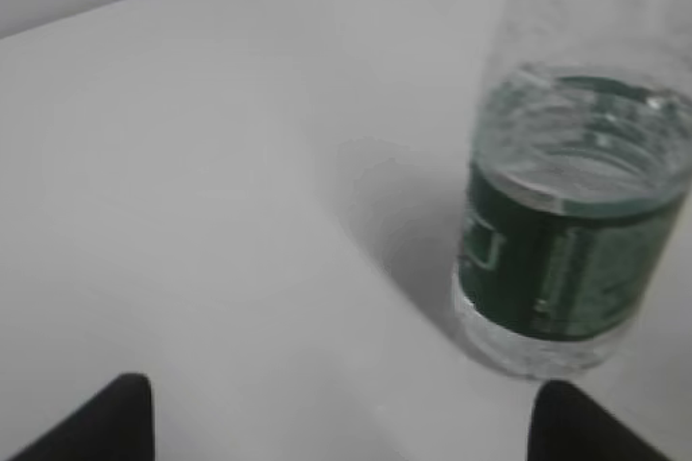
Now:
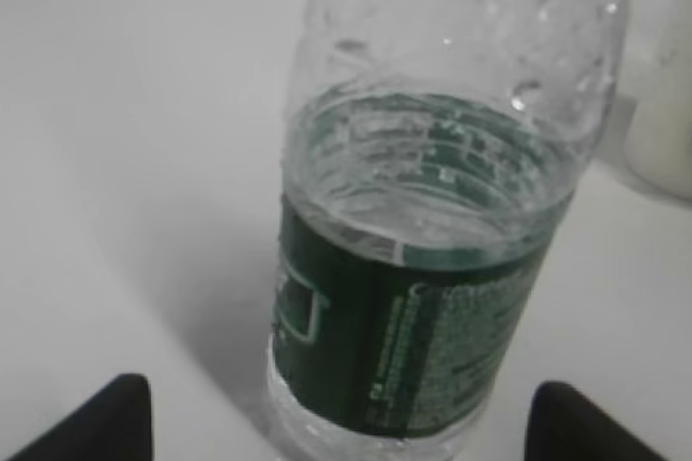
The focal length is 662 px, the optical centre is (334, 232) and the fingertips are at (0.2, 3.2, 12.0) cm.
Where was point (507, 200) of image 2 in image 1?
[655, 159]
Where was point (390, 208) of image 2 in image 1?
[555, 168]
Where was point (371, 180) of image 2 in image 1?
[541, 146]
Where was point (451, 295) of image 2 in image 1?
[601, 236]
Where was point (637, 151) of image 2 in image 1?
out of view
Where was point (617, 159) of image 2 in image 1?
out of view
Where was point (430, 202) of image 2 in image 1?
[588, 163]
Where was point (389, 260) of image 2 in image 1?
[552, 210]
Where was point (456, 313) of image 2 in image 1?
[606, 248]
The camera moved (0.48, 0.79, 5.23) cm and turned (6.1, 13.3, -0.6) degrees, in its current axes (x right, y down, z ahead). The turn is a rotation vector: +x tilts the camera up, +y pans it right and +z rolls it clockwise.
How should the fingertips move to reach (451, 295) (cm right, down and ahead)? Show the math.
Same point in image 1: (601, 236)
Lens distortion: small
With the camera's turn undone = (601, 236) rotated by (-6.1, -13.3, 0.6) degrees = (435, 307)
Parallax in x = 435 − 451 = -16 px
Pixels from centre = 435 − 334 = 101 px
Depth = (focal length × move right − pixels from centre × move ahead) ÷ parallax = (662 × 0.48 − 101 × 5.23) ÷ (-16) = (317.76 − 528.23) ÷ (-16) = -210.47 ÷ (-16) = 13.2 cm
Right of the camera = (x − centre x) × depth ÷ focal length = (451 − 334) × 13.2 ÷ 662 = 2.3 cm
Down from the camera = (y − centre y) × depth ÷ focal length = (295 − 232) × 13.2 ÷ 662 = 1.3 cm
From the fingertips = (right, down, depth) − fingertips = (2.3, 1.3, 13.2) − (0.2, 3.2, 12.0) = (2.1, -1.9, 1.2) cm
Between the fingers? no
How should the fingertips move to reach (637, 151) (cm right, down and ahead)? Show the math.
Same point in image 1: out of view, so can't triangulate
Depth ≈ 29.8 cm
Right of the camera = (x − centre x) × depth ÷ focal length = (637 − 334) × 29.8 ÷ 662 = 13.6 cm
Down from the camera = (y − centre y) × depth ÷ focal length = (151 − 232) × 29.8 ÷ 662 = -3.6 cm
From the fingertips = (right, down, depth) − fingertips = (13.6, -3.6, 29.8) − (0.2, 3.2, 12.0) = (13.4, -6.8, 17.8) cm
Between the fingers? no
